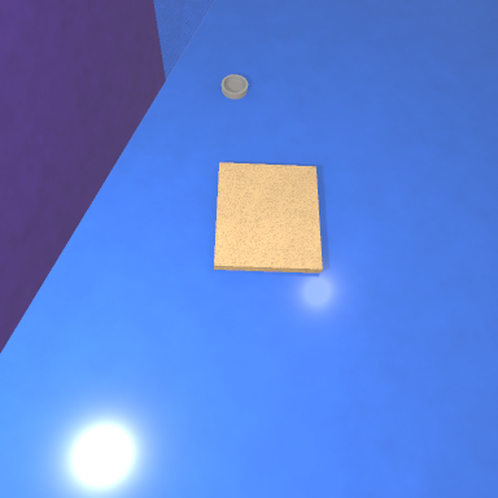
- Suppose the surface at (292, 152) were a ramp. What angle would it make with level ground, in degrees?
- Approximately 0 degrees.
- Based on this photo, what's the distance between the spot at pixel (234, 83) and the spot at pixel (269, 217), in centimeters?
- Approximately 35.1 cm.
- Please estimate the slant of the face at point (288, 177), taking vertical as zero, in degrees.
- Approximately 90 degrees.
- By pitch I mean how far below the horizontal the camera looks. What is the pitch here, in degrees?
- Approximately 65 degrees.
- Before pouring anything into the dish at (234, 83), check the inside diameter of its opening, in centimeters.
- Approximately 4.8 cm.
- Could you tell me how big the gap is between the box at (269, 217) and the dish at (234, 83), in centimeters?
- Approximately 18.0 cm.
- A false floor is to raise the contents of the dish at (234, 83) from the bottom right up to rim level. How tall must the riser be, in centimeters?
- Approximately 1.4 cm.
